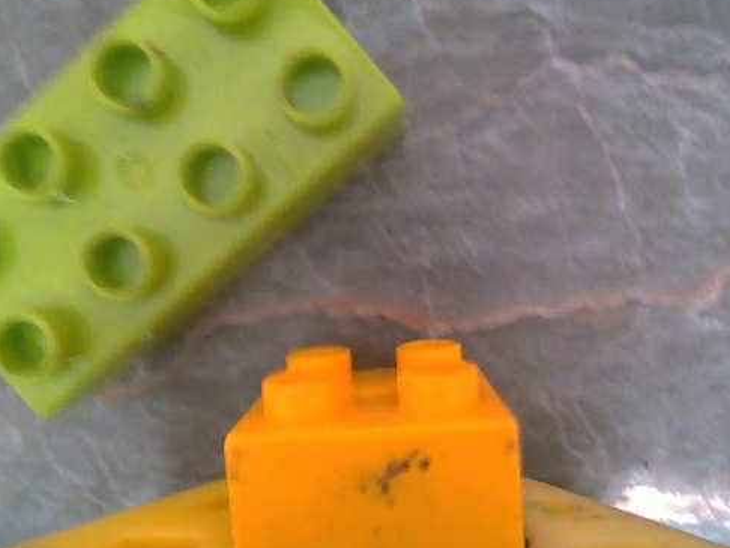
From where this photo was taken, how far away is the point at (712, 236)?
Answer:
Somewhere near 3.5 in.
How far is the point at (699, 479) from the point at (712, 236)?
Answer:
Estimated: 1.5 in.
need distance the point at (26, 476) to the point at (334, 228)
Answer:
2.6 in
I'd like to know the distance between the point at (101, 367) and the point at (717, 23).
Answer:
It comes to 4.0 in.
